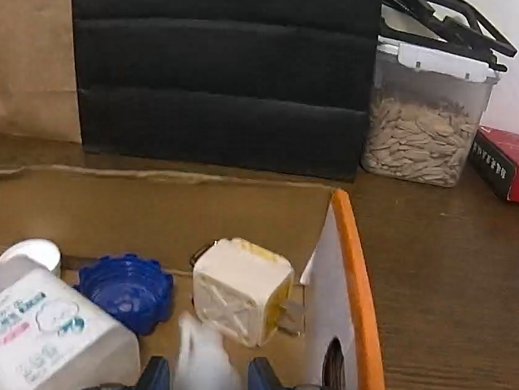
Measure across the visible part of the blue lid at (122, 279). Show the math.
True span ≈ 5.3 cm
Opposite edges: (96, 260), (170, 315)
Span in pixels = √((170 − 96)² + (315 − 260)²) = 92 px
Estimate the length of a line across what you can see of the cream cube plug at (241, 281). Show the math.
True span ≈ 4.7 cm
Opposite edges: (221, 330), (257, 245)
Span in pixels = √((257 − 221)² + (330 − 245)²) = 92 px
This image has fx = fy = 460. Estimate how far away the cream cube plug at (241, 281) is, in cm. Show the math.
Depth = focal length × true span ÷ span in pixels = 460 × 4.7 ÷ 92 = 23.5 cm
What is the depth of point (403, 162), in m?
0.372
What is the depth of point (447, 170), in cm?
36.6
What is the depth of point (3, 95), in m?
0.437
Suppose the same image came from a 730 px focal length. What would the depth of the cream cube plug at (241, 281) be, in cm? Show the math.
Depth = focal length × true span ÷ span in pixels = 730 × 4.7 ÷ 92 = 37.3 cm
